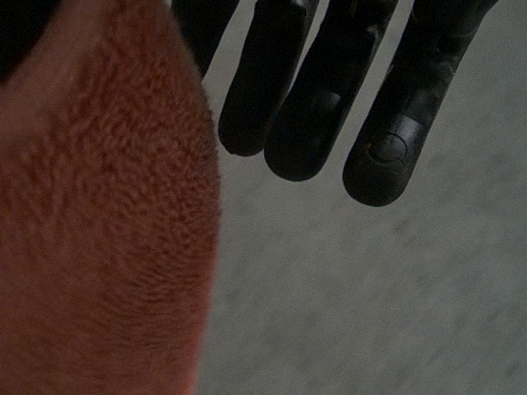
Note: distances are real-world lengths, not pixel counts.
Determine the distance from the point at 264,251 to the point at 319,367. About 14.3 cm
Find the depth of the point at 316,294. About 56.7 cm
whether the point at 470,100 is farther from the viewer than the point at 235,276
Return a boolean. True
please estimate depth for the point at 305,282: About 57.0 cm
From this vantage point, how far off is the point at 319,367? About 54.8 cm
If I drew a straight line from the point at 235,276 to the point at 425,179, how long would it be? About 26.3 cm
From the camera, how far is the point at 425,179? About 62.1 cm
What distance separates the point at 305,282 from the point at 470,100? About 32.3 cm
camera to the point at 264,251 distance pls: About 57.5 cm
